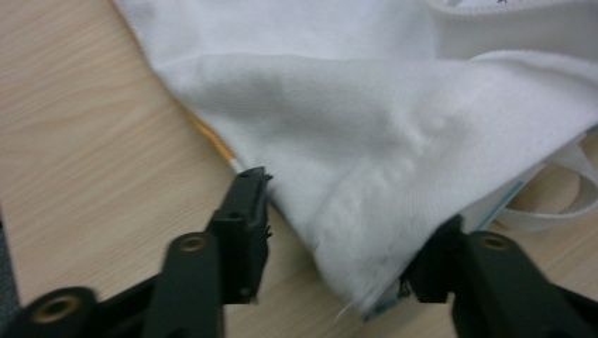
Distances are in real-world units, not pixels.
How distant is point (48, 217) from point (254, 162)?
0.11m

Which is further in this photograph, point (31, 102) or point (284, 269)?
point (31, 102)

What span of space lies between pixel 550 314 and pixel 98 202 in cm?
18.0

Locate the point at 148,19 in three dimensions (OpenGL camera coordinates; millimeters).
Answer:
(-92, 92, -186)

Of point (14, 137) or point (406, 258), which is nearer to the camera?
point (406, 258)

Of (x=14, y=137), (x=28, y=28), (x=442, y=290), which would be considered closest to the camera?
(x=442, y=290)

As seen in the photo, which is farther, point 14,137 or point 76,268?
point 14,137

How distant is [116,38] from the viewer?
0.19 meters

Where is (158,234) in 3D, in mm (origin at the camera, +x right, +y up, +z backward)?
(-69, -32, -149)

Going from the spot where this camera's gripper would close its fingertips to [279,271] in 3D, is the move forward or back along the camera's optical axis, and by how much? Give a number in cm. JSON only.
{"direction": "forward", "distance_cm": 3.0}

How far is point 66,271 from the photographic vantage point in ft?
0.48

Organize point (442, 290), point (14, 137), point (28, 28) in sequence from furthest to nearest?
point (28, 28) → point (14, 137) → point (442, 290)

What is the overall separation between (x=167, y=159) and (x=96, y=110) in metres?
0.06

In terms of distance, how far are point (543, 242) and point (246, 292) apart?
0.453 feet

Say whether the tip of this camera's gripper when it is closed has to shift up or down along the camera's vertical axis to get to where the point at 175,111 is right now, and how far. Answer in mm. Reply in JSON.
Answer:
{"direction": "up", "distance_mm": 40}

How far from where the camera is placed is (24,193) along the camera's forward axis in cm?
15.9

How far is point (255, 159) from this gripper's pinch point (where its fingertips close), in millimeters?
46

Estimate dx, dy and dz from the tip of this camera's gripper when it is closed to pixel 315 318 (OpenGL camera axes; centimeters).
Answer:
(-0.3, -5.8, -2.0)

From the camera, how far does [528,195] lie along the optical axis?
5.80 inches

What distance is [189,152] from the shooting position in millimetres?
165

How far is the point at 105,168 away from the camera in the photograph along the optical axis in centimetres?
16.3

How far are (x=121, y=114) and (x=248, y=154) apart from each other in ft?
0.28

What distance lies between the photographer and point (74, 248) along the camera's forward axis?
0.489ft

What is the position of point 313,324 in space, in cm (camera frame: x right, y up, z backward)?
(0.6, -6.7, -13.2)

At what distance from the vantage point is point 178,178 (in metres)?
0.16

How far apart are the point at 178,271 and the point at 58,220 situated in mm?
135

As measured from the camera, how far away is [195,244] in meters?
0.07
